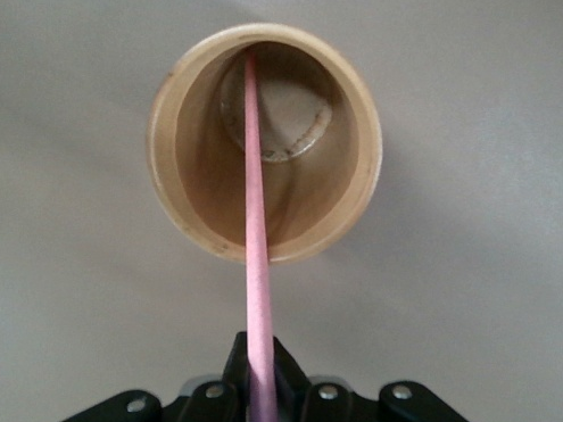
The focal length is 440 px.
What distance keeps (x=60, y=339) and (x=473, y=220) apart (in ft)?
1.007

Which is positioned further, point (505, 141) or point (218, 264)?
point (218, 264)

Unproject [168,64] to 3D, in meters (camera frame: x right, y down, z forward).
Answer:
(-0.066, -0.086, 0.258)

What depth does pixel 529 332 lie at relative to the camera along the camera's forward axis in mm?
322

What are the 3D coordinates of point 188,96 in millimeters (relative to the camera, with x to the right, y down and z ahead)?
(-34, -42, 159)

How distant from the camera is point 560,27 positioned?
0.805 feet

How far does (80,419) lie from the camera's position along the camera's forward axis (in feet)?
0.353

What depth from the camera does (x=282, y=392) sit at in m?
0.117

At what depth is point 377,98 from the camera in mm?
262

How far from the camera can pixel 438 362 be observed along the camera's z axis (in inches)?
13.11

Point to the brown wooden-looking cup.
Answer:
(265, 142)

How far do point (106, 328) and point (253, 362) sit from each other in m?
0.226

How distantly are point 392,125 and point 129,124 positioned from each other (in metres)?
0.162

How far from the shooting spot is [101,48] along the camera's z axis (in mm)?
255

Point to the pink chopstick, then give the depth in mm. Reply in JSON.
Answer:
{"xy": [258, 267], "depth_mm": 158}

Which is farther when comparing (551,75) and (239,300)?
(239,300)

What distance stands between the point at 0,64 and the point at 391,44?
230 mm

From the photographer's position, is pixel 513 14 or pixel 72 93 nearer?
pixel 513 14

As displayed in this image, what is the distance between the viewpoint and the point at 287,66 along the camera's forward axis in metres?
0.251
